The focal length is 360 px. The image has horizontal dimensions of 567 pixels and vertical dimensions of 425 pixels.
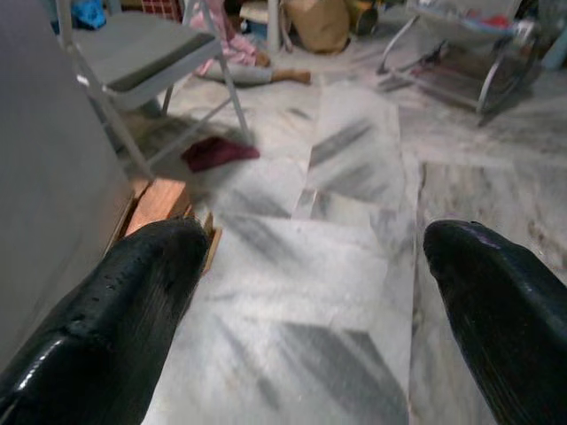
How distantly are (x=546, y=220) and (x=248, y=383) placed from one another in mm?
926

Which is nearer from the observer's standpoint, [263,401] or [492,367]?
[492,367]

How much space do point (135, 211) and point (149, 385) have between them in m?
0.80

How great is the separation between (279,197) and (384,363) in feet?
1.77

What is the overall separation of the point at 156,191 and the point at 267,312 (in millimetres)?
390

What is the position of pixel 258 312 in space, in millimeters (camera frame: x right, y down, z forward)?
(-59, 247, 858)

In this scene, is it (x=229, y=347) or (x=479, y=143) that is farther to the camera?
(x=479, y=143)

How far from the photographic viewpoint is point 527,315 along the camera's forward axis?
2.48 inches

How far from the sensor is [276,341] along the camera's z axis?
32.05 inches

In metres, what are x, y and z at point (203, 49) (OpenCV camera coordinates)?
(-0.210, -0.420, 0.941)

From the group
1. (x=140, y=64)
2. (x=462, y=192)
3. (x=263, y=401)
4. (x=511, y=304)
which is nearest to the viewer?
(x=511, y=304)

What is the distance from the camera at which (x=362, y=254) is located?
0.95 meters

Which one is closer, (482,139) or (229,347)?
(229,347)

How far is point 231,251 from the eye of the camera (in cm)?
96.6

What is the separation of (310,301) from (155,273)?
83.5 centimetres

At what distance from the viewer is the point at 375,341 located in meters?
0.81

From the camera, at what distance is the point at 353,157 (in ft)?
3.94

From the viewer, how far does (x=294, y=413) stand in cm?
72.2

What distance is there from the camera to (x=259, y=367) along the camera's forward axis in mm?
777

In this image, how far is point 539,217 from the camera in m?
1.02

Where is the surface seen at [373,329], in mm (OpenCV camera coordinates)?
(209, 280, 829)

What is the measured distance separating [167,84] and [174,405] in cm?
72.1

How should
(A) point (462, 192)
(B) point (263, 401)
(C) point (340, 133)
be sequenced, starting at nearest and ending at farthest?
(B) point (263, 401) → (A) point (462, 192) → (C) point (340, 133)
